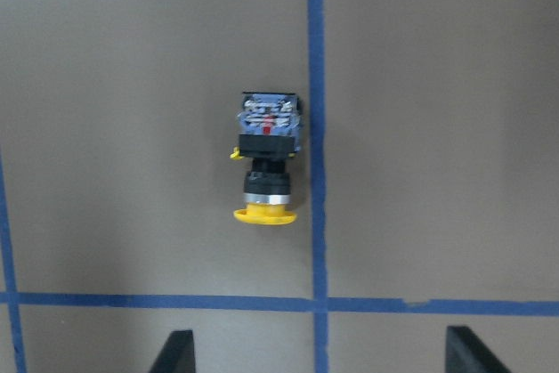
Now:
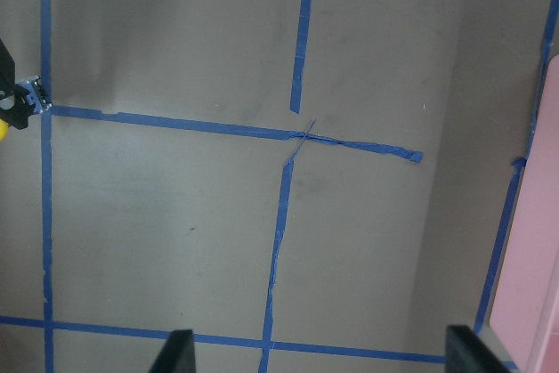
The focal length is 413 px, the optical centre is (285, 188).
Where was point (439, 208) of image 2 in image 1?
out of view
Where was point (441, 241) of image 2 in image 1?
out of view
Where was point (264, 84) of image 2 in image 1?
out of view
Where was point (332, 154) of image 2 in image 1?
out of view
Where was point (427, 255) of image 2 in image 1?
out of view
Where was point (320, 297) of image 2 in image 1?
out of view
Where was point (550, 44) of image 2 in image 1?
out of view
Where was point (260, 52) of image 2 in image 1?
out of view
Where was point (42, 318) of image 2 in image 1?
out of view
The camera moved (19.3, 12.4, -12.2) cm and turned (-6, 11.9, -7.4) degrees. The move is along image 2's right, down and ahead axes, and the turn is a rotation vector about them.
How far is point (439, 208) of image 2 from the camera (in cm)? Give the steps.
In image 1: out of view, so can't triangulate
Estimated depth ≈ 43.3 cm
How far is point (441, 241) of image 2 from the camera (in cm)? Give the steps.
In image 1: out of view, so can't triangulate
Estimated depth ≈ 44.1 cm
